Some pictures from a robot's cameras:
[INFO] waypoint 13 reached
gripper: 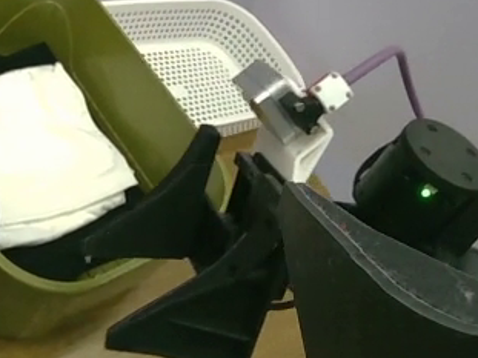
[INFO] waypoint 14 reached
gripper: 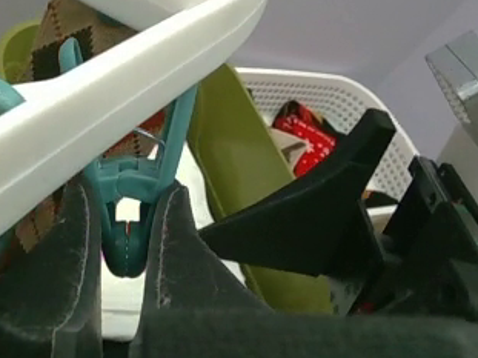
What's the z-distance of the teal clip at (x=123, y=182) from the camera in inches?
About 5.1 inches from the camera.
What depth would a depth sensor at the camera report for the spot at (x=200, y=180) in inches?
It's 26.3 inches away.
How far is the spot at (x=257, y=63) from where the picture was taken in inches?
The camera is 33.8 inches from the spot at (x=257, y=63).
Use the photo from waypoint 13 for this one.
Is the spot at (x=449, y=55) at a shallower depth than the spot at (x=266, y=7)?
Yes.
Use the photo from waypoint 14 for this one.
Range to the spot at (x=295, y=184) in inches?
Somewhere near 12.9 inches.
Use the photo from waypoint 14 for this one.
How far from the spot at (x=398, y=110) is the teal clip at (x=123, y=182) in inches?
Roughly 36.7 inches in a straight line.
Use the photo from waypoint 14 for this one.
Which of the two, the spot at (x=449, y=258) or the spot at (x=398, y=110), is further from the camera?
the spot at (x=398, y=110)
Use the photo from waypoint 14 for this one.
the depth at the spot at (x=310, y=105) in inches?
Looks like 37.6 inches.
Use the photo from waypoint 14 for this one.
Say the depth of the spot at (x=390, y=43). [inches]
It's about 37.1 inches away.
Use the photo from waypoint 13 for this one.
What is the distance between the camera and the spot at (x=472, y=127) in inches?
About 33.7 inches from the camera.
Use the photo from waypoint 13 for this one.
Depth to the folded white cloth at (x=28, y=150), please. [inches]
It's about 25.3 inches away.
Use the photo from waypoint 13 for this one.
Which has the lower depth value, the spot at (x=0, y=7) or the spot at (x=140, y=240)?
The spot at (x=140, y=240) is nearer.
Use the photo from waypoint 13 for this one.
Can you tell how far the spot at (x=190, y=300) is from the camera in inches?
It's roughly 13.3 inches from the lens.
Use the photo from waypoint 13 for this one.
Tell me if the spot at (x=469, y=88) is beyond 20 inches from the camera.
Yes.
